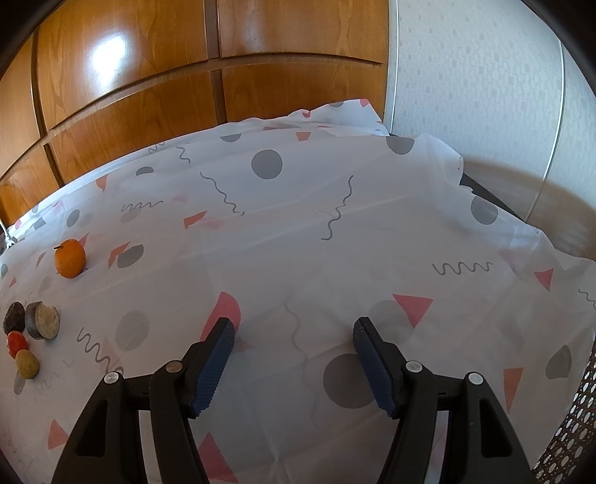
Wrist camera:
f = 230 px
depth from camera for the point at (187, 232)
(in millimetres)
182 mm
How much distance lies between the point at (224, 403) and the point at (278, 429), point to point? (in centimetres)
3 cm
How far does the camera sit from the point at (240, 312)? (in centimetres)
13 cm
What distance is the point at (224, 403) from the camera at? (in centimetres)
9 cm
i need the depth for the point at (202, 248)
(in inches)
7 in
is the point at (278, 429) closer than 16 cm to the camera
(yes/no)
Yes
